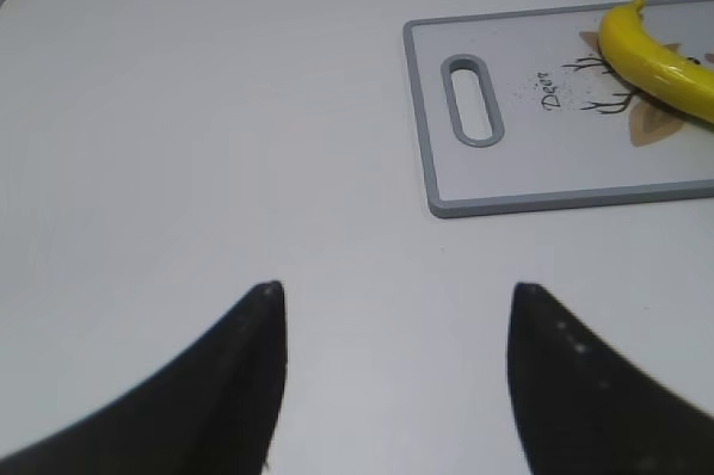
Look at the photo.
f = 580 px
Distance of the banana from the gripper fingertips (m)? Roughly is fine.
0.40m
